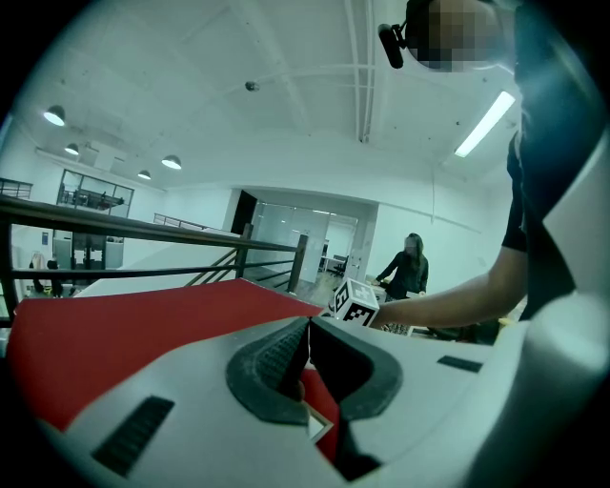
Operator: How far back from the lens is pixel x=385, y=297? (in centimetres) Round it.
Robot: 173 cm
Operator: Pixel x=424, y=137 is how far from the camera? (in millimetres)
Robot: 1817 mm
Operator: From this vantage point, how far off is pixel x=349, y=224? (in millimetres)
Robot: 5560 mm
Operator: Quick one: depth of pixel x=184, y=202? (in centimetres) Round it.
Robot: 407 cm
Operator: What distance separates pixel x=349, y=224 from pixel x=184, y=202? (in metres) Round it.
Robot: 6.22 m
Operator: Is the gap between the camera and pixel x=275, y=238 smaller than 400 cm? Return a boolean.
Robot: false
